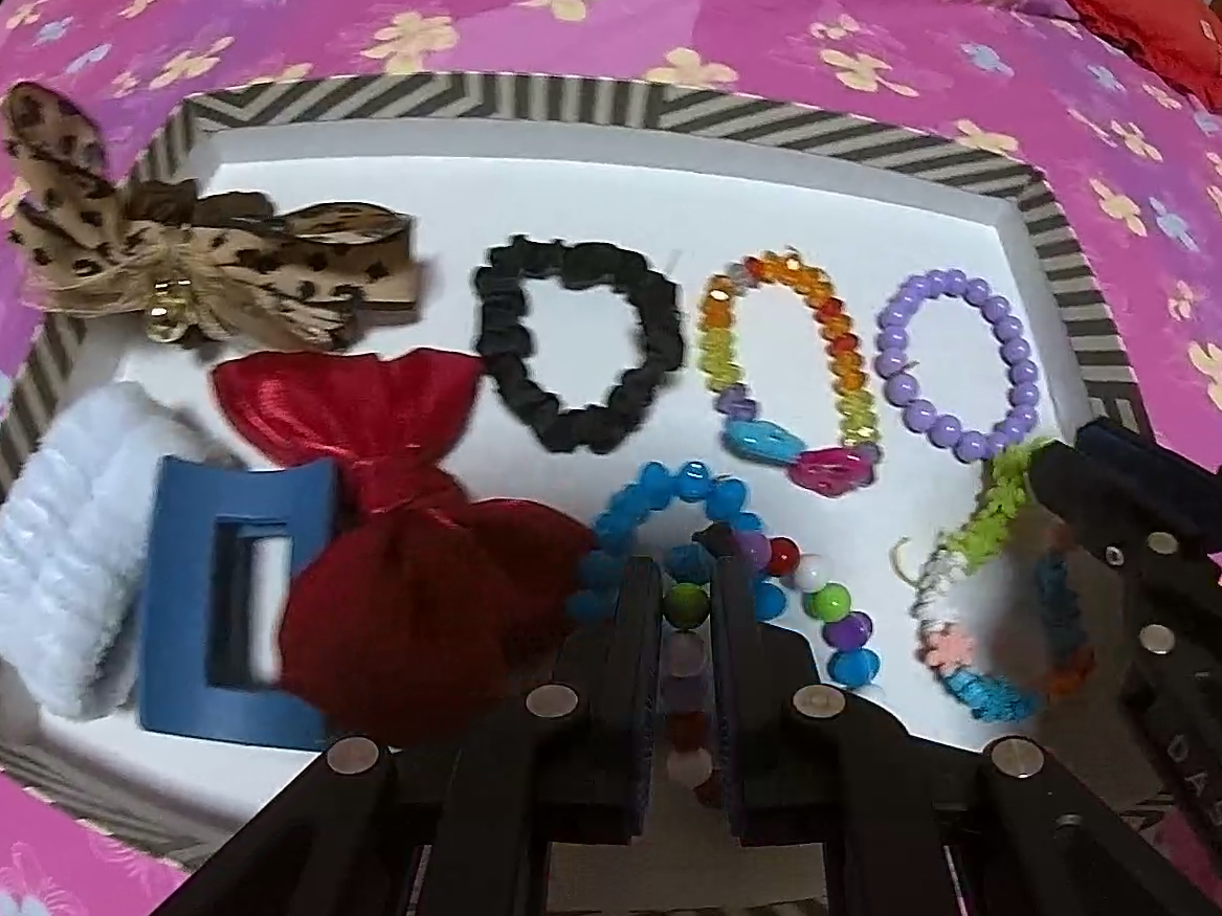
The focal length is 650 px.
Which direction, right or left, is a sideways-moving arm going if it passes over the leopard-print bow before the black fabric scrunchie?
right
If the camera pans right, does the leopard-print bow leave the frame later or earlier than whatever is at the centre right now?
earlier
